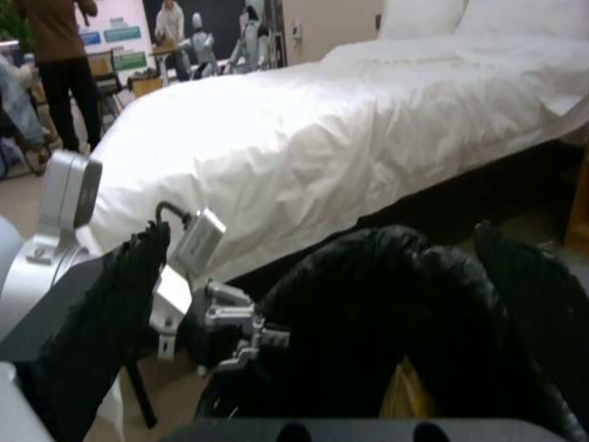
Q: how far away is the spot at 544,217 from the camera in this shot
(in m) Number only.
A: 1.326
Q: Compared with the spot at 363,99, is the spot at 263,93 closer to the camera?
A: No.
Q: Measure how much further back the spot at 31,78 is relative to the spot at 197,204. (in m) Number only.
A: 2.185
Q: Using depth, how far is the spot at 363,99 from the spot at 263,93, in m? Number only.
A: 0.441
Q: Let me check the distance from the spot at 268,202 to the spot at 197,204. (in m) Number only.
A: 0.157
Q: How far off is the spot at 268,202 from whoever took this picture, in m? Number only.
A: 0.707
Q: depth from camera for the spot at 256,189
(in m) Number only.
A: 0.695
